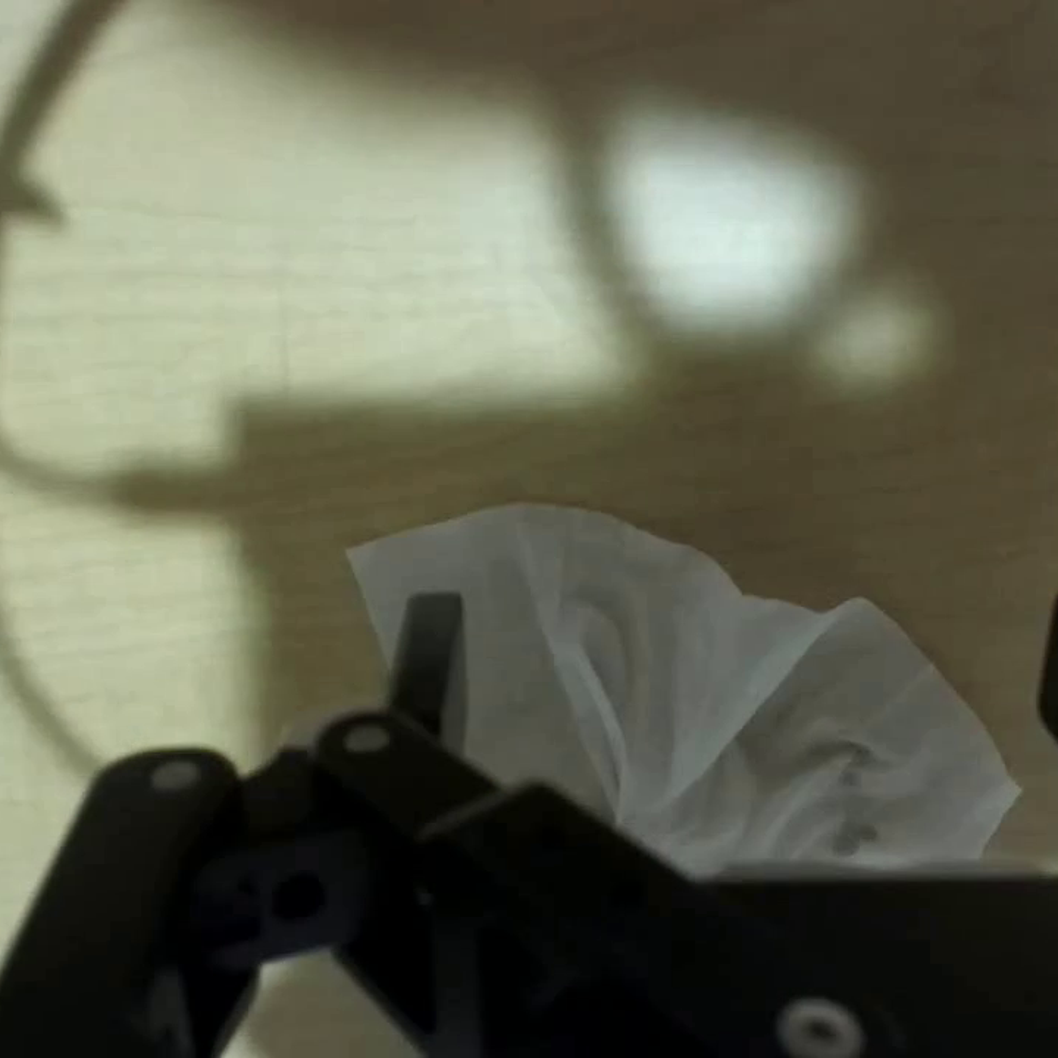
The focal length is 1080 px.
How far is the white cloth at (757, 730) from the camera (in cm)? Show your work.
Real size ≈ 16.0 cm
Opposite edges: (366, 602), (1005, 811)
Size in pixels = √((1005 - 366)² + (811 - 602)²) = 672 px
Depth = focal length × real size / size in pixels = 1080 × 16.0 / 672 = 25.7 cm
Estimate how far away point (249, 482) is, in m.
0.249
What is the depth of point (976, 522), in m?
0.243
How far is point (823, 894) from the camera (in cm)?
9.4
